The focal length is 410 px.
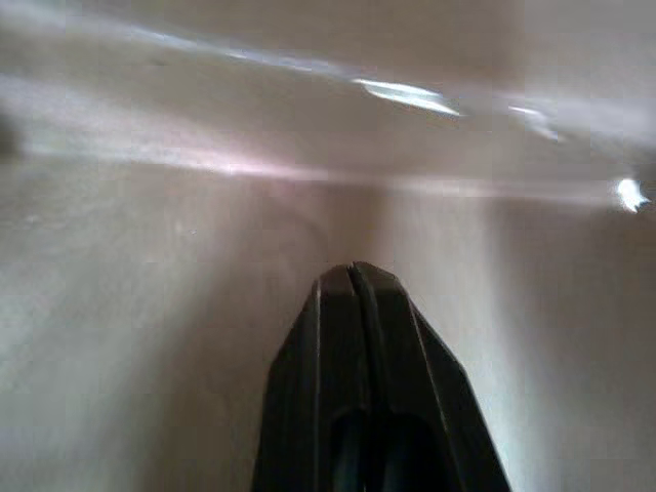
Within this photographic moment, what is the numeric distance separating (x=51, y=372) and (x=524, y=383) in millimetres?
104

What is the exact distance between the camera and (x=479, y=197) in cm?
11.5

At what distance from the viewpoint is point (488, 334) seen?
0.100 meters

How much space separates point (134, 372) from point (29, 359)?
0.021m

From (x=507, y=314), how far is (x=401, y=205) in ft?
0.129

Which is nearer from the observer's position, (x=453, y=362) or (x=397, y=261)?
(x=453, y=362)

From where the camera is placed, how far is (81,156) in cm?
10.1

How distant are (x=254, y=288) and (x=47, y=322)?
44mm

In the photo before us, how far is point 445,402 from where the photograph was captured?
59 millimetres

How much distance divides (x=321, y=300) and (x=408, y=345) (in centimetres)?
1.7

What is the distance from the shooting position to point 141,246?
9.7 centimetres

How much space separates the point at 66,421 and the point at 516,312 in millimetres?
104

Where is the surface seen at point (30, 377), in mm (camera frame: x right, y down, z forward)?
(-58, 26, 80)

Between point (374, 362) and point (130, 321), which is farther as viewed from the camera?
point (130, 321)

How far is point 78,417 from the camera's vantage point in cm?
7.7

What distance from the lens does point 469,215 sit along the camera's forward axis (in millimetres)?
113

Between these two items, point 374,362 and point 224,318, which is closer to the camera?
point 374,362

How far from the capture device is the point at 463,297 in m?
0.104

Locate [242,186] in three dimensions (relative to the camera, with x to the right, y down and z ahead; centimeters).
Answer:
(-2.1, -1.6, 10.7)

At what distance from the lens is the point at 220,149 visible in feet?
0.346

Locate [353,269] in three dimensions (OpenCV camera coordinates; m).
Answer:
(0.006, 0.005, 0.084)
